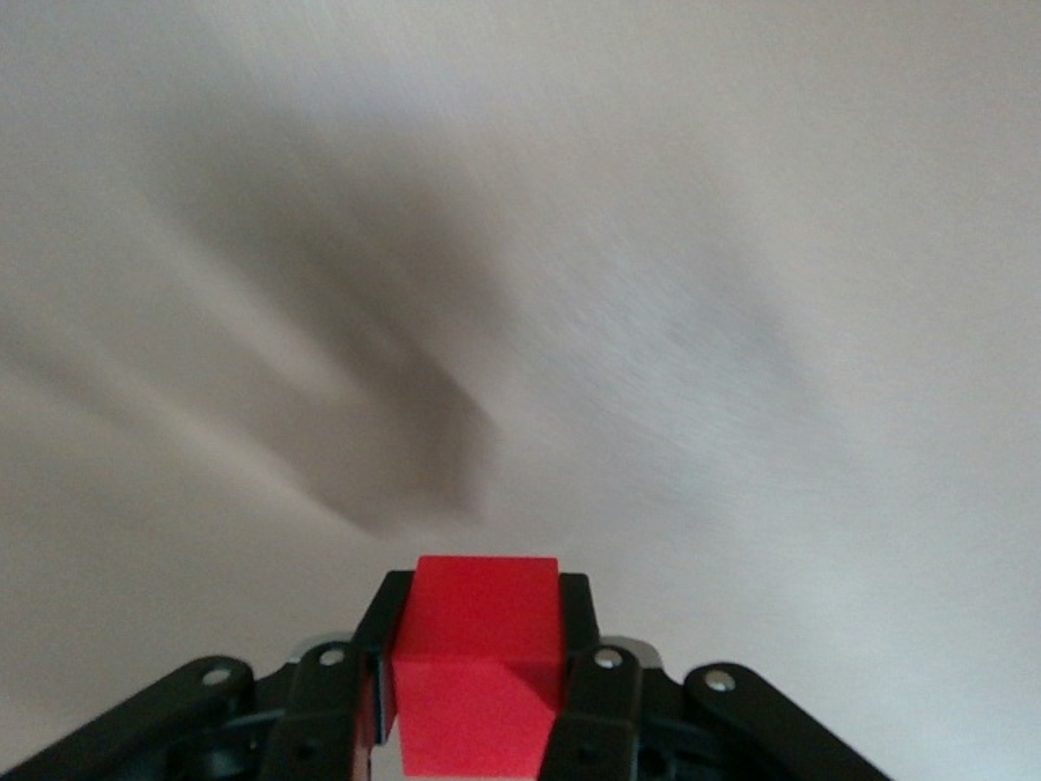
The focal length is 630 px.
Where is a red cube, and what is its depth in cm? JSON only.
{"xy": [477, 666], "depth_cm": 12.5}
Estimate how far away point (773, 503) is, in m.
0.204
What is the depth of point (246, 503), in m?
0.176
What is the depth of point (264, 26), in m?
0.126
